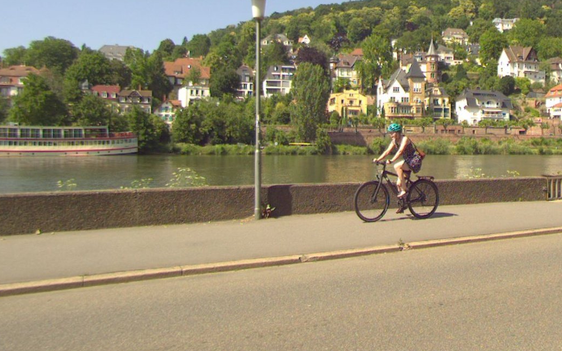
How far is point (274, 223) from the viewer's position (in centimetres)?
912

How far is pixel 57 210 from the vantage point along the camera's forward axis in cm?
884

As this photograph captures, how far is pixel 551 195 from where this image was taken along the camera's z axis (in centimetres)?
1278

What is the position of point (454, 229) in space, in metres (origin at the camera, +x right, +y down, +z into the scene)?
(2.83, 0.86, 8.49)

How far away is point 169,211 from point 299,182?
2.36 meters

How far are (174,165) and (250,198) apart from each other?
171 centimetres

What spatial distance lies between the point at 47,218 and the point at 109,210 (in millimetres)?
841

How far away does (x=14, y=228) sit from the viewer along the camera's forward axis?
8698 mm

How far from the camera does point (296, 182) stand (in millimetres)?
10204

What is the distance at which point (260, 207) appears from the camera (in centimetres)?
993

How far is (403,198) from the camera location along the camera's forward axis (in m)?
9.30

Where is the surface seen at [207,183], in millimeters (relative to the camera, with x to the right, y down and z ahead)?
(-1246, 126, 9704)

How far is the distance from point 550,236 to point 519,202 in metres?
3.42

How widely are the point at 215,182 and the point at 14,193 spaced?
301cm

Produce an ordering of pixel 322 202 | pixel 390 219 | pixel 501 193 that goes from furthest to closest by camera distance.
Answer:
pixel 501 193 → pixel 322 202 → pixel 390 219

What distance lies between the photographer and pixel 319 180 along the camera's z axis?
10.4 m

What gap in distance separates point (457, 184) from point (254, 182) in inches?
186

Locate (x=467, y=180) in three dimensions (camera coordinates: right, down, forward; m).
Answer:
(4.21, 0.12, 11.67)

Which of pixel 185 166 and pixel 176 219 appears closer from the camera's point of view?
pixel 176 219

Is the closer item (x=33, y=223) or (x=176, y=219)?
(x=33, y=223)

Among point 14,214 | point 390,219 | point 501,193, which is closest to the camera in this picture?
point 14,214

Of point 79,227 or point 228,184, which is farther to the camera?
point 228,184

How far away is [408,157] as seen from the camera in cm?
933
